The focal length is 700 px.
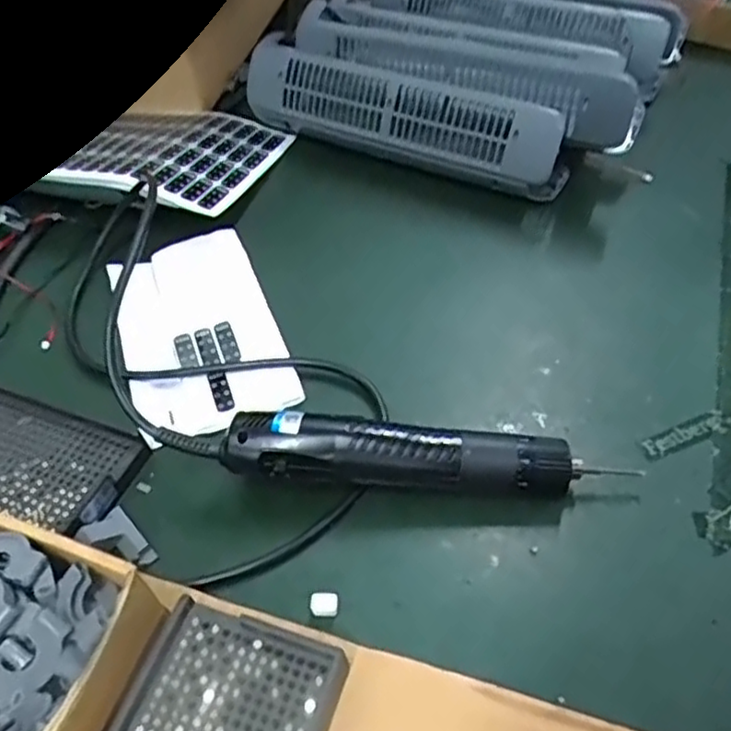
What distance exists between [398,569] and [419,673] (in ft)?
0.189

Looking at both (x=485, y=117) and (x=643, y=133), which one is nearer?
(x=485, y=117)

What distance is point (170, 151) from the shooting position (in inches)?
23.58

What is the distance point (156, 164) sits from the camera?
1.891 feet

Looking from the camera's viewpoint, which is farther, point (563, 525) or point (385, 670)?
point (563, 525)

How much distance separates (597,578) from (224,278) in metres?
0.339

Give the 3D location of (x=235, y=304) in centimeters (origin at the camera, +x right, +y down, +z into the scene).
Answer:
(-9.7, -4.6, 52.1)

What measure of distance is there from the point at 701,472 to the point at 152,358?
36.5 cm

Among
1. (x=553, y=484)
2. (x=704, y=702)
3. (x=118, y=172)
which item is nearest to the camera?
(x=704, y=702)

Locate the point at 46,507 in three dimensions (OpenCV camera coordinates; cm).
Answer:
(-18.8, 8.4, 41.0)

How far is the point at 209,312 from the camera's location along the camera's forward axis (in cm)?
51.8

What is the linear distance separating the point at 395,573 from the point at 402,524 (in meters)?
0.027

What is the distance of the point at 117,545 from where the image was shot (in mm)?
399

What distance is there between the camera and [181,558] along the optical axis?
39.6 centimetres

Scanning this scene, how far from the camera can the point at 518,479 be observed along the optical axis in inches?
15.28

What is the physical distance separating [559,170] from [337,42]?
22.2 cm

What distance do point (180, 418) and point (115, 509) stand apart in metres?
0.074

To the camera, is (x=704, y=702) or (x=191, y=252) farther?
(x=191, y=252)

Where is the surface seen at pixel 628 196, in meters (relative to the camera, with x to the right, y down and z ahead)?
(0.222, -0.142, 0.587)

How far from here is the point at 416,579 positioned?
0.381 m

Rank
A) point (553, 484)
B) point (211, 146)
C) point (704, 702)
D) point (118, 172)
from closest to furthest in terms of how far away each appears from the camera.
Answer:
point (704, 702)
point (553, 484)
point (118, 172)
point (211, 146)

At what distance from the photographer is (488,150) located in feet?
1.855

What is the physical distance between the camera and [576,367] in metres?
0.473
